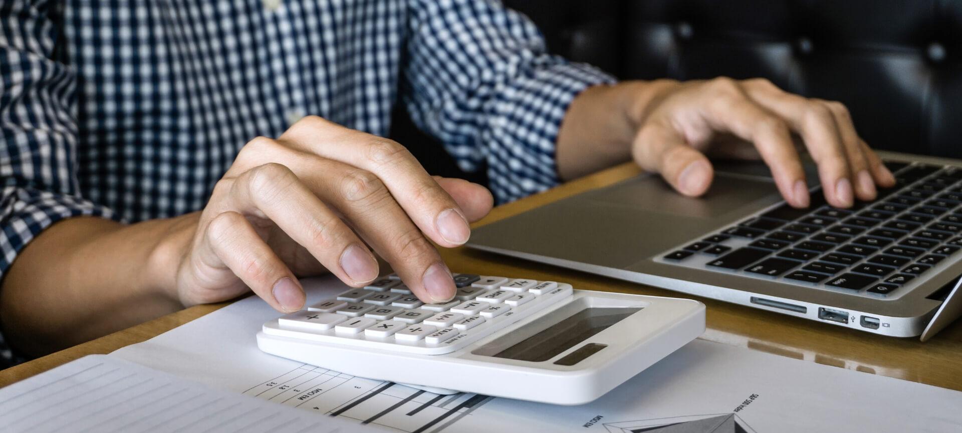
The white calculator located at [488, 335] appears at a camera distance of 44.9 centimeters.
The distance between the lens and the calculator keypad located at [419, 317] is 46.1 centimeters.
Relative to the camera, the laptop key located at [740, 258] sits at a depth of 53.7 centimeters.
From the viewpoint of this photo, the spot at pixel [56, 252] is 61.9 centimeters away.
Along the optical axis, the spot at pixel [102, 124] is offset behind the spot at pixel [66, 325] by 14.7 centimeters.
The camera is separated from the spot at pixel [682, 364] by 45.6 centimeters.
